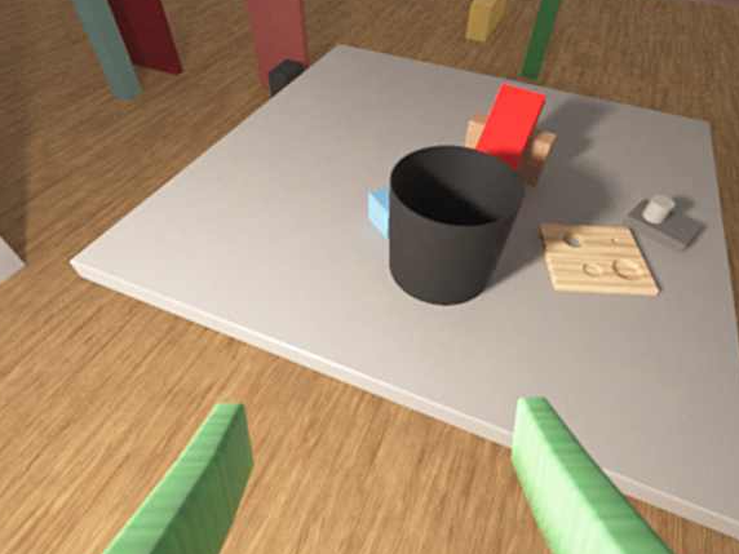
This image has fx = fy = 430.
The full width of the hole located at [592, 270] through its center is 2.4 cm.
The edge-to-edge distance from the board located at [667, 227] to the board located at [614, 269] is 1.3 cm.
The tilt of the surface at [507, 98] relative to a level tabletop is 44°.
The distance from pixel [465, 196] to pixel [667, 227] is 28.1 cm.
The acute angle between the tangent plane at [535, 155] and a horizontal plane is 90°.
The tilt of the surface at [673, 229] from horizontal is 1°.
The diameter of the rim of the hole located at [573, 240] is 2.9 cm.
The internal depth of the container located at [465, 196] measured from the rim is 11.9 cm.
